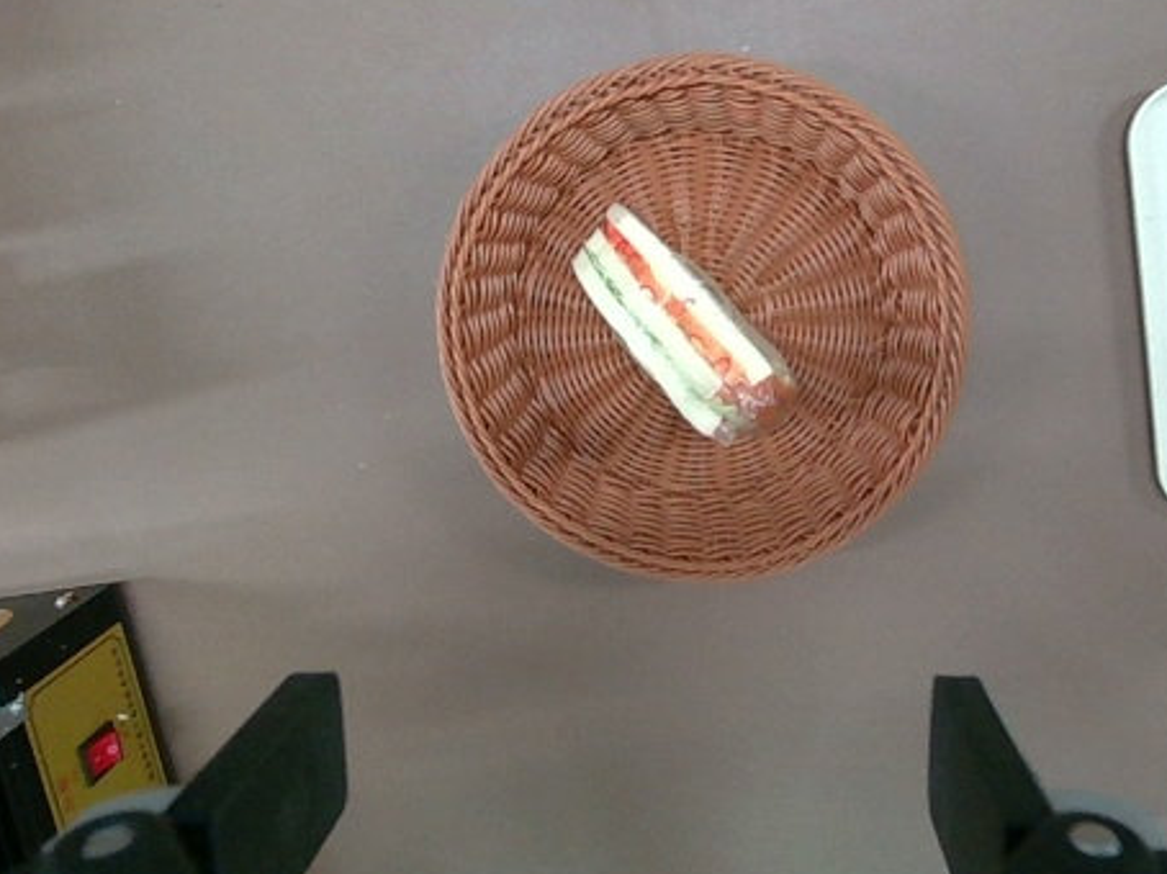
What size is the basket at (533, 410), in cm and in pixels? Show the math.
True size ≈ 28.9 cm
Edge pixels: (438, 316), (967, 316)
Size in the image = 967 − 438 = 529 px
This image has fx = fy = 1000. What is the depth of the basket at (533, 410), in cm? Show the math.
Depth = focal length × true size ÷ size in the image = 1000 × 28.9 ÷ 529 = 54.6 cm
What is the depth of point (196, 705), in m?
0.646
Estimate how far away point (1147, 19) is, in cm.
57.1
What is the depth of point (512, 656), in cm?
64.2
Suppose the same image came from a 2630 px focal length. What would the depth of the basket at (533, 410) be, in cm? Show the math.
Depth = focal length × true size ÷ size in the image = 2630 × 28.9 ÷ 529 = 143.7 cm
